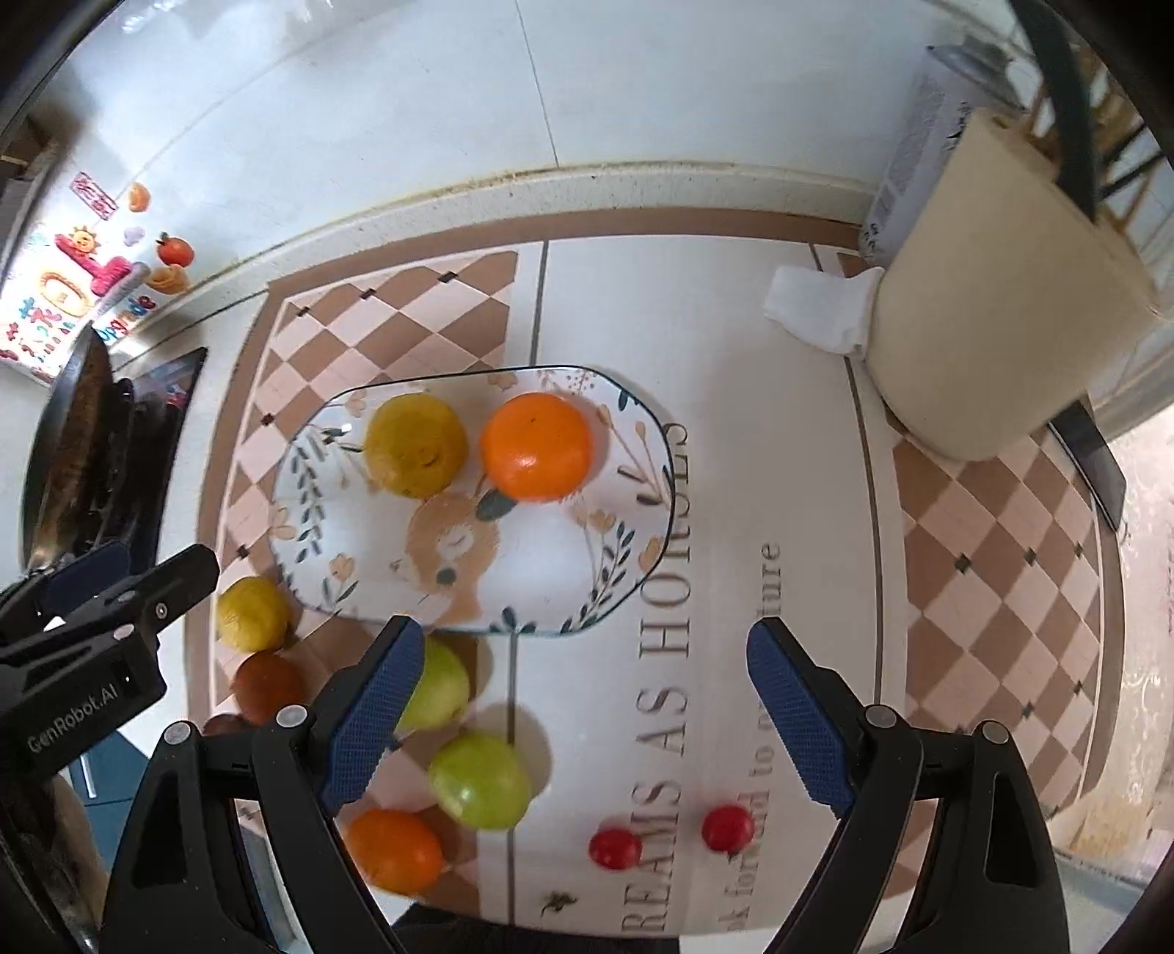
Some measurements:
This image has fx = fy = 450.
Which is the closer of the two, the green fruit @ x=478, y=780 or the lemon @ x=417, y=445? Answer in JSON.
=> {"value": "green fruit"}
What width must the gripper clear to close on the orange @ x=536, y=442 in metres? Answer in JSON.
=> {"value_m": 0.060}
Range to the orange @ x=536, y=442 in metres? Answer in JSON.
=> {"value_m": 0.230}
